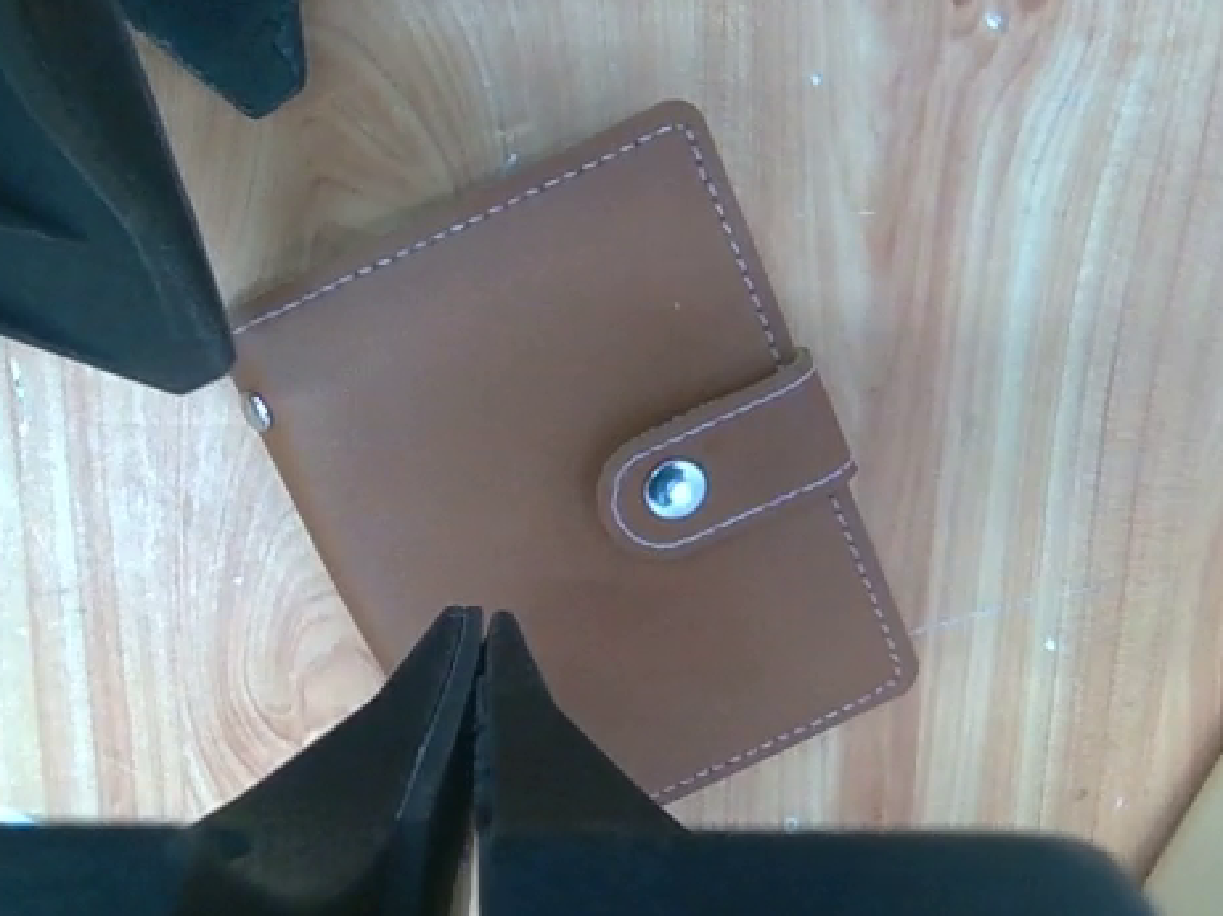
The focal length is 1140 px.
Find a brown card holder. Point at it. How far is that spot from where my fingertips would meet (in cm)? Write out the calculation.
Where the fingertips would meet: pixel (476, 636), depth ~ 14.9 cm
Brown card holder: pixel (543, 348), depth ~ 17.4 cm
Forward = object depth - fingertip depth = 17.4 - 14.9 = 2.5 cm
Right of the fingertips ~ 0.9 cm
Down from the fingertips ~ -4.1 cm
Straight-line distance = sqrt(forward**2 + right**2 + down**2) = sqrt(2.5**2 + 0.9**2 + (-4.1)**2) = 4.9 cm
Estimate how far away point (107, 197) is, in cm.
11.0
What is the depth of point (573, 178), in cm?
17.0
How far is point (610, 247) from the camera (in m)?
0.171
